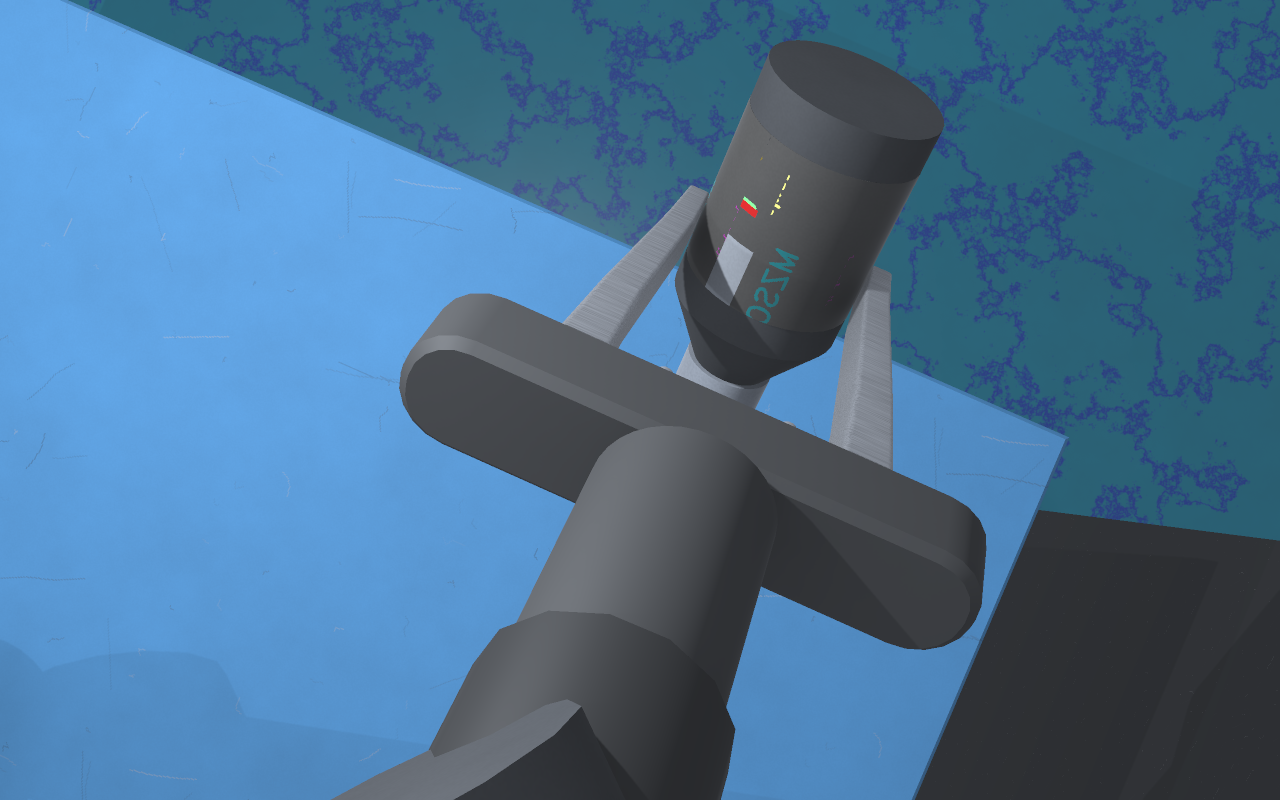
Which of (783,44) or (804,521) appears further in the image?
(783,44)

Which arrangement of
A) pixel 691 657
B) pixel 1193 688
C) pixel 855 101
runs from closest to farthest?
pixel 691 657 → pixel 855 101 → pixel 1193 688

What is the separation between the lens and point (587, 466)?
13.89 inches

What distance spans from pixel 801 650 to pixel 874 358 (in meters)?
0.353

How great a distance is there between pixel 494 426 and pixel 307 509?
0.414 metres

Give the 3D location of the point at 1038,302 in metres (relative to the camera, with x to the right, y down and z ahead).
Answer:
(0.406, -0.099, 1.483)

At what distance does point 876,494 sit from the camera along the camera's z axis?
35.1 centimetres

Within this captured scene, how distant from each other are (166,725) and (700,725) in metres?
0.545

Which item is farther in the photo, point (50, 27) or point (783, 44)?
point (50, 27)

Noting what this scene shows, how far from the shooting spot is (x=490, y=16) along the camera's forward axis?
1495 mm

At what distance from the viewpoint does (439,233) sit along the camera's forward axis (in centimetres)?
74.8

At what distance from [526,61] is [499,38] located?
37 mm

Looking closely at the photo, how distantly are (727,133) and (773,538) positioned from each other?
119.2 centimetres

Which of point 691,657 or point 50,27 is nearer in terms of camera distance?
point 691,657

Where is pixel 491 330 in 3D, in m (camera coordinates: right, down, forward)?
(-0.036, -0.017, 0.350)

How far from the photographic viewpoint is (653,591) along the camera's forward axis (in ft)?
0.944

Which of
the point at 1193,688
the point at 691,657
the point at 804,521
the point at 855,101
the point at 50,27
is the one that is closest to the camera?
the point at 691,657

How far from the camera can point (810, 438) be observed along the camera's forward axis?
0.360 meters

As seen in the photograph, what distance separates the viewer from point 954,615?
13.72 inches

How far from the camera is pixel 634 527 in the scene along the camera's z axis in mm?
304

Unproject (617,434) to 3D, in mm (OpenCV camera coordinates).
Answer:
(-5, 8, 346)

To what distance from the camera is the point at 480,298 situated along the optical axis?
362 mm

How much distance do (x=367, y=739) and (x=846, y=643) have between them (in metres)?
0.248
